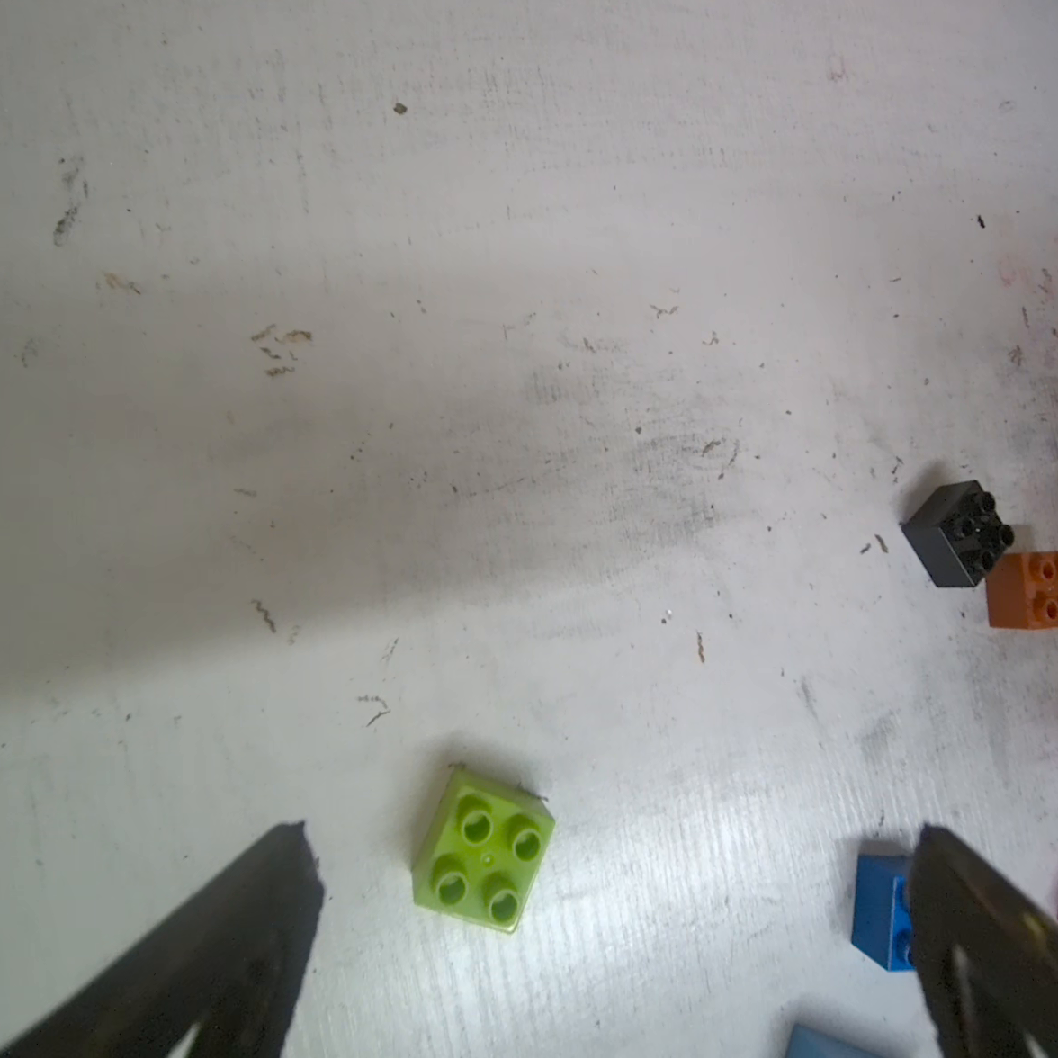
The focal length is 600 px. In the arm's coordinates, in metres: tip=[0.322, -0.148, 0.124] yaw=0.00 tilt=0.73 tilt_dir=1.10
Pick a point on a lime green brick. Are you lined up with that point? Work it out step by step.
Lime green brick: at (486, 851)
Where the gripper would land if lowered vertically: (486, 738)
Error right in the picture ~ -0.003 m
Error up in the picture ~ -0.026 m
Picture right, in the arm's axes = (cos(yaw), sin(yaw)) = (cos(0.00), sin(0.00)) = (1.000, 0.000)
Picture up, in the arm's axes = (-sin(yaw), cos(yaw)) = (0.000, 1.000)
Move = error right * picture right + error up * picture up = -0.003 * (1.000, 0.000) + (-0.026) * (0.000, 1.000) = (-0.003, -0.026) m
Goal = tip + move = (0.322, -0.148) + (-0.003, -0.026) = (0.319, -0.174) m
Distance to move = sqrt((-0.003)**2 + (-0.026)**2) = 0.026 m
Lined up (within 0.02 m)? 0.026 >= 0.02, so no
